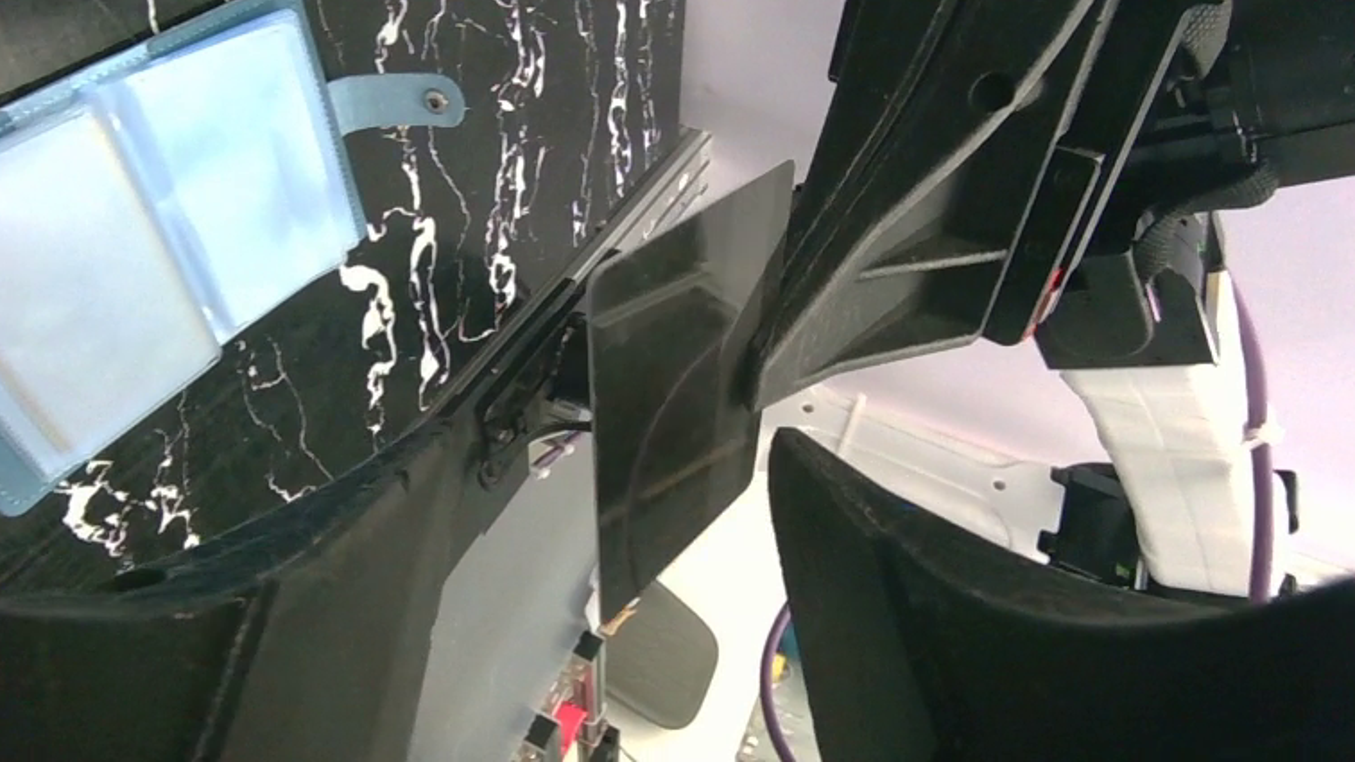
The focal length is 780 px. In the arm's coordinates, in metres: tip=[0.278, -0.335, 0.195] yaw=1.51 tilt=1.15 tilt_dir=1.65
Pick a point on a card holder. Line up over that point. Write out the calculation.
Card holder: pixel (106, 225)
Where the gripper would land: (609, 431)
Error right in the image: about 0.019 m (as if seen from straight overhead; perspective puts the point's pixel left of the landing spot)
Error up in the image: about -0.012 m (as if seen from straight overhead; perspective puts the point's pixel above the landing spot)
Image right, in the arm's axes = (cos(yaw), sin(yaw)) = (cos(1.51), sin(1.51)) = (0.061, 0.998)
Image up, in the arm's axes = (-sin(yaw), cos(yaw)) = (-0.998, 0.061)
Move = error right * image right + error up * image up = 0.019 * (0.061, 0.998) + (-0.012) * (-0.998, 0.061) = (0.013, 0.018) m
New position = tip + move = (0.278, -0.335) + (0.013, 0.018) = (0.291, -0.317) m
Distance to move = sqrt(0.013^2 + 0.018^2) = 0.022 m
Already lined up (within 0.02 m)? 0.022 >= 0.02, so no
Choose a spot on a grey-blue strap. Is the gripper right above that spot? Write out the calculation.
Grey-blue strap: pixel (375, 99)
Where the gripper would land: (609, 431)
Error right in the image: about 0.144 m (as if seen from straight overhead; perspective puts the point's pixel left of the landing spot)
Error up in the image: about -0.030 m (as if seen from straight overhead; perspective puts the point's pixel above the landing spot)
Image right, in the arm's axes = (cos(yaw), sin(yaw)) = (cos(1.51), sin(1.51)) = (0.061, 0.998)
Image up, in the arm's axes = (-sin(yaw), cos(yaw)) = (-0.998, 0.061)
Move = error right * image right + error up * image up = 0.144 * (0.061, 0.998) + (-0.030) * (-0.998, 0.061) = (0.039, 0.142) m
New position = tip + move = (0.278, -0.335) + (0.039, 0.142) = (0.317, -0.193) m
Distance to move = sqrt(0.039^2 + 0.142^2) = 0.147 m
Lined up (within 0.02 m)? 0.147 >= 0.02, so no
